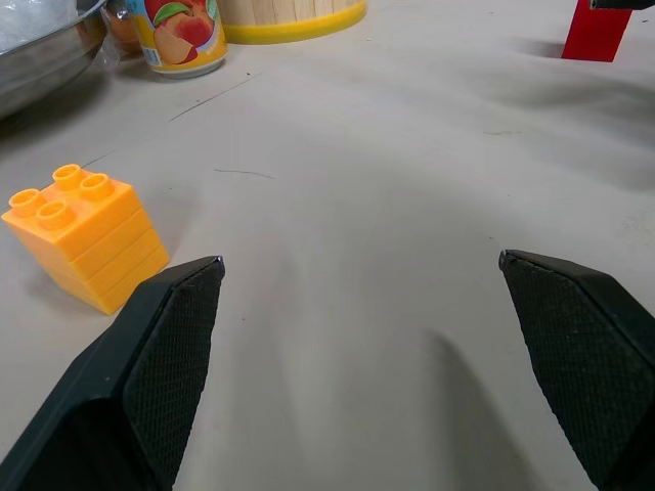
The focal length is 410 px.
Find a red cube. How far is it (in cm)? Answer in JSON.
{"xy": [595, 30], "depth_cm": 25.4}
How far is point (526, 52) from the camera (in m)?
0.29
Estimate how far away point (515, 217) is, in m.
0.16
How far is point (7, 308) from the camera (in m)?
0.15
